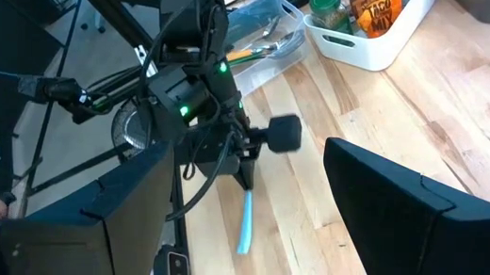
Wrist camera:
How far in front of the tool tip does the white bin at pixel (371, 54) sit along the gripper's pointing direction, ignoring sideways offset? 13.8 inches.
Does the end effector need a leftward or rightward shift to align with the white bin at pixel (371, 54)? Right.
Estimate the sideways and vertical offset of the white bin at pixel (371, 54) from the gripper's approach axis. 8.0 inches to the right / 1.4 inches down.
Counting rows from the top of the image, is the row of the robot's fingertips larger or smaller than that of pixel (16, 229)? Smaller.
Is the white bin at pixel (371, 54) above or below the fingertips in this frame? Above.
